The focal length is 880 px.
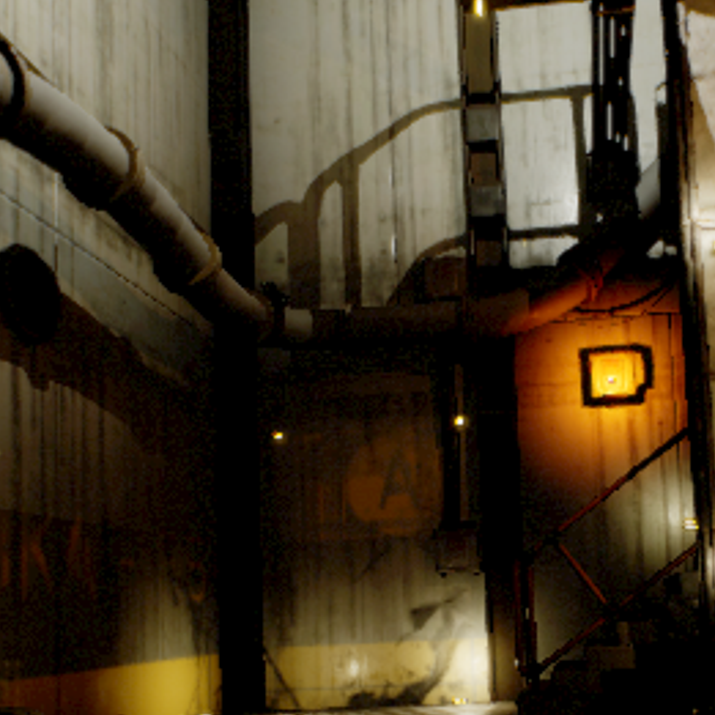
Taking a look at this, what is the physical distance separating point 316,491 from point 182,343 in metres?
2.40

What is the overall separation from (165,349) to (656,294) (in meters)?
5.99

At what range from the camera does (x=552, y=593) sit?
10.4 metres

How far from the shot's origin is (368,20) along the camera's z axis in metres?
13.1

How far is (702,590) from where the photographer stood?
7920 millimetres

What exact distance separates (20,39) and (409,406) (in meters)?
5.43

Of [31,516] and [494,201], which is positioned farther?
[494,201]

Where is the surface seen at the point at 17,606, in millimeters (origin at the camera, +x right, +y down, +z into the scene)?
(-2763, 2118, 7593)

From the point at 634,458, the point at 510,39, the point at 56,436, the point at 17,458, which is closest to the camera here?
the point at 17,458

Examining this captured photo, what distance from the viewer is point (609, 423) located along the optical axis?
35.3ft

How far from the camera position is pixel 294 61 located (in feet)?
43.5

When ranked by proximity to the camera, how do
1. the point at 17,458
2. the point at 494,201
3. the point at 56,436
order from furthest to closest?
1. the point at 494,201
2. the point at 56,436
3. the point at 17,458

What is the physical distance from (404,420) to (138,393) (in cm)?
325

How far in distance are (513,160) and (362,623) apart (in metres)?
6.34

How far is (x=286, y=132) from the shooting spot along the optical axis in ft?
42.7

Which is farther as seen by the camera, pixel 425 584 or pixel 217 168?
pixel 217 168

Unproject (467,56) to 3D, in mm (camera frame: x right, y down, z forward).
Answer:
(1569, -3856, 12574)

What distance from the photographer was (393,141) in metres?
12.6

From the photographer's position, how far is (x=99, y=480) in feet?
29.8

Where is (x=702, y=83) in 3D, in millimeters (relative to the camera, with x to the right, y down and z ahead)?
(3458, -2657, 8925)

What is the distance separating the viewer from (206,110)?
42.8 feet

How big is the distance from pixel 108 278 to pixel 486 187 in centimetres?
480
